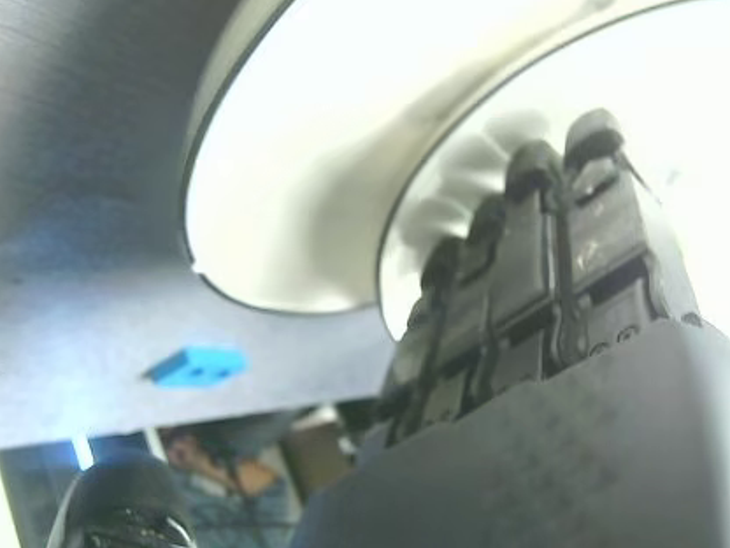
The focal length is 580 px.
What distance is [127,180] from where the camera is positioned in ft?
0.489

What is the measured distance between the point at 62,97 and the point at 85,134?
0.039 ft

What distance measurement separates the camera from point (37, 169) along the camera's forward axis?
0.134 metres

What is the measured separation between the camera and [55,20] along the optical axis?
0.106 meters

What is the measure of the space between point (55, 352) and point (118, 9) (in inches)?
5.80

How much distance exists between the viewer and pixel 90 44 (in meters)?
0.113

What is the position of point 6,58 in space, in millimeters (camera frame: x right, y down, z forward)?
(-63, -37, 109)

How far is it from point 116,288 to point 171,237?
3.0 cm

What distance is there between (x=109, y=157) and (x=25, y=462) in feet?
1.489

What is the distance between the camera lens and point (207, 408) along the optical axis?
0.358 metres

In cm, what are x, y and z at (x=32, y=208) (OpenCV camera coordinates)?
(-7.9, -1.5, 14.5)

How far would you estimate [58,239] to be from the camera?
0.160 metres

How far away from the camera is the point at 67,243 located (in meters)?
0.162

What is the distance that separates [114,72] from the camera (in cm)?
12.0

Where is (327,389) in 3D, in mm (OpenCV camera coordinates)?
(-29, 90, 447)

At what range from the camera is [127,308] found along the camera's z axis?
0.208m
